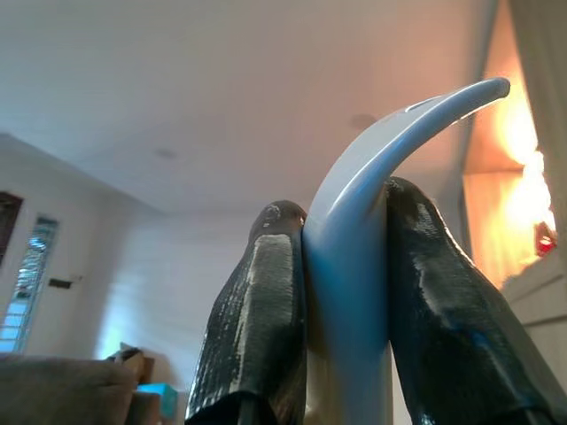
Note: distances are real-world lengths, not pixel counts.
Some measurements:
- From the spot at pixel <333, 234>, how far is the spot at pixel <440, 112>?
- The direct distance between the spot at pixel <333, 234> and the spot at pixel <440, 112> works out to 3.5 cm.
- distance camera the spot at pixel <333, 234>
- The spot at pixel <333, 234> has a depth from the camera of 7.1 cm.
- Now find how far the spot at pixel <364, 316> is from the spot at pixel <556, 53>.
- A string stretched from the spot at pixel <556, 53> to the spot at pixel <364, 316> would measure 107.2 cm.
